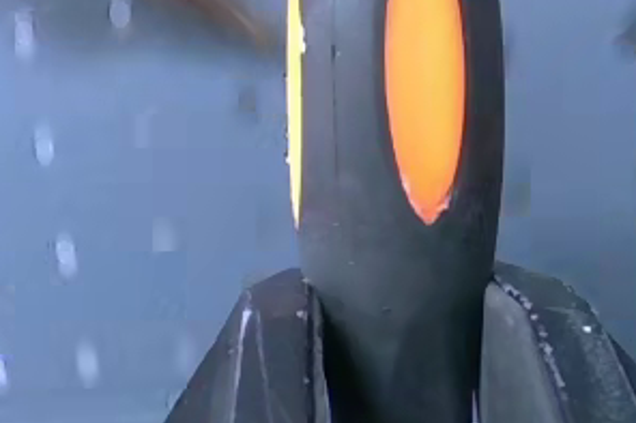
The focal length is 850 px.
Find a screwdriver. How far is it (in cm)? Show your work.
Pixel: (394, 7)
Edge pixels: (302, 262), (493, 256)
Apparent size = sqrt((493 - 302)^2 + (262 - 256)^2) = 191 px
Real size ≈ 2.0 cm
Distance from the camera = focal length * real size / apparent size = 850 * 2.0 / 191 = 8.9 cm
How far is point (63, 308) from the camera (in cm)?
18.0
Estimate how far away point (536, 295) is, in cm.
8.4
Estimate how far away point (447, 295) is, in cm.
8.7
